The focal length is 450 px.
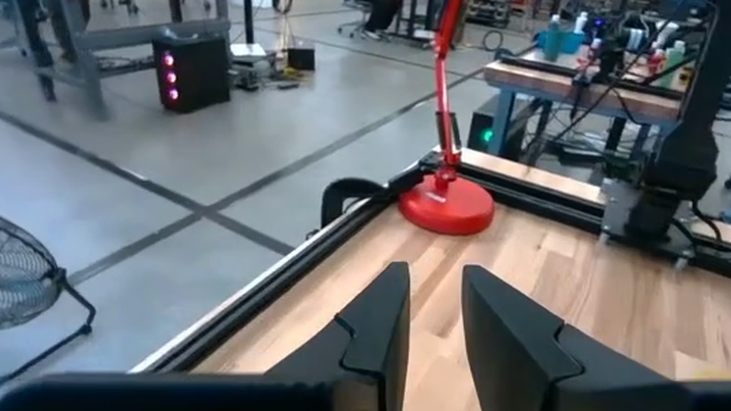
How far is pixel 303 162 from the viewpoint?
274.2cm

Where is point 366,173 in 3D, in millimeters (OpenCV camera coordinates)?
(12, -191, 2653)

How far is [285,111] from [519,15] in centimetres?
377.9

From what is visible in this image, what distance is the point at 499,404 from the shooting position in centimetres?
7.5

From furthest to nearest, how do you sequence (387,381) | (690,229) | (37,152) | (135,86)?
(135,86) > (37,152) > (690,229) > (387,381)

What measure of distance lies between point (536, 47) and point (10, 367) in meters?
2.296

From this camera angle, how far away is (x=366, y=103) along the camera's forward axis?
3.785 meters

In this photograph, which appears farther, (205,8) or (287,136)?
(205,8)

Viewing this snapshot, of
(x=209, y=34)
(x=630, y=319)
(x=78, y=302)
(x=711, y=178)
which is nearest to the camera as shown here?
(x=630, y=319)

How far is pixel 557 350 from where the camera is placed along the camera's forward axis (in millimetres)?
62

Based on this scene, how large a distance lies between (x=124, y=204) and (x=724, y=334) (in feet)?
7.716

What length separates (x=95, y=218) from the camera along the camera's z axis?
209.8 centimetres

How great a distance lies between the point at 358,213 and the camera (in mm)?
648

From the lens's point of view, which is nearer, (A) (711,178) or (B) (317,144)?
(A) (711,178)

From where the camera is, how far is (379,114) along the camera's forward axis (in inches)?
140.40

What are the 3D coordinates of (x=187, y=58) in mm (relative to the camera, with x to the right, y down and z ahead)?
(-1236, -1027, 3193)

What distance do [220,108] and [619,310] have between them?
3.366 m

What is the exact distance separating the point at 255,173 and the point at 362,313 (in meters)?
2.606

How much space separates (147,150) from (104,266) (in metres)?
1.118

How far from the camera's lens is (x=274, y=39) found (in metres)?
4.620

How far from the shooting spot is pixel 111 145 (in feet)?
9.036

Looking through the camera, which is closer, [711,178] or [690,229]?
[711,178]

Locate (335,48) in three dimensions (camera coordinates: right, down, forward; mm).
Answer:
(-336, -1791, 5133)
